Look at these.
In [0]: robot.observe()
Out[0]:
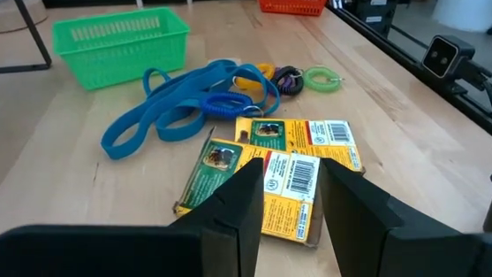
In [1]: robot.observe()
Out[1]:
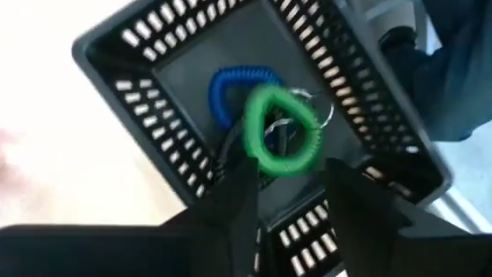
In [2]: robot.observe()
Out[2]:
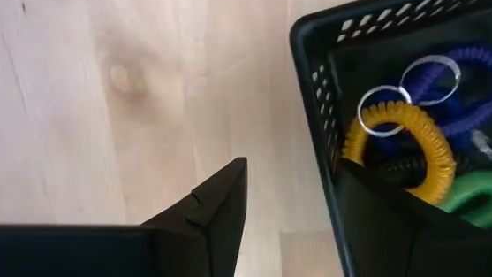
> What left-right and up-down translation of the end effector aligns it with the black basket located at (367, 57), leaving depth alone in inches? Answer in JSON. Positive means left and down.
{"left_in": -2, "down_in": -1}
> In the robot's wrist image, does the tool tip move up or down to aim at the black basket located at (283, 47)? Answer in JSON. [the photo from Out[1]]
{"value": "up"}
